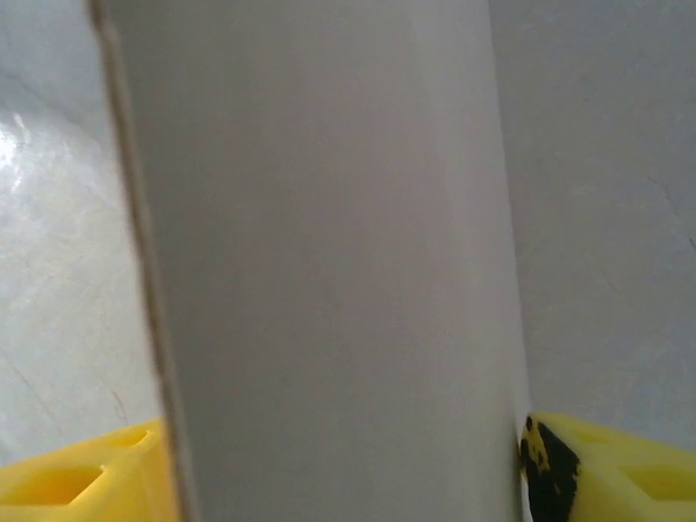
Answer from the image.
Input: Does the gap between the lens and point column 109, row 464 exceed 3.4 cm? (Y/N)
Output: Y
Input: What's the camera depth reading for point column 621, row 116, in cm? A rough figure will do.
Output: Roughly 15 cm
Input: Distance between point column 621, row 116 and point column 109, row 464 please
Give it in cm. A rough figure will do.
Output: Roughly 17 cm
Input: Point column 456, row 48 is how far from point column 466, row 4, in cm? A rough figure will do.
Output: Roughly 2 cm
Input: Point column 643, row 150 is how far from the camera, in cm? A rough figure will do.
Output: Roughly 15 cm
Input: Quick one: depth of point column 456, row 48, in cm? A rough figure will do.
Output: Roughly 15 cm
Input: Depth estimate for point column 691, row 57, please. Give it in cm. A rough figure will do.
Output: Roughly 14 cm
